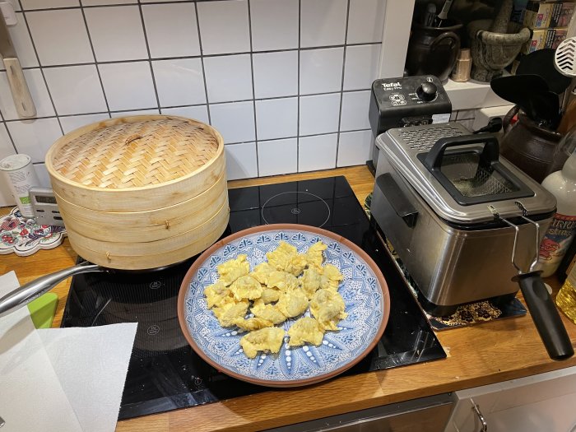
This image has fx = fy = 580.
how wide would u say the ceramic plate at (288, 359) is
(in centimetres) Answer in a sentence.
I'd put it at 33.4 centimeters.

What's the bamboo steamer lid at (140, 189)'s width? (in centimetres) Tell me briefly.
Something like 28.9 centimeters.

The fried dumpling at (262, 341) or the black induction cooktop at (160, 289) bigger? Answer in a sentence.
The black induction cooktop is the larger one.

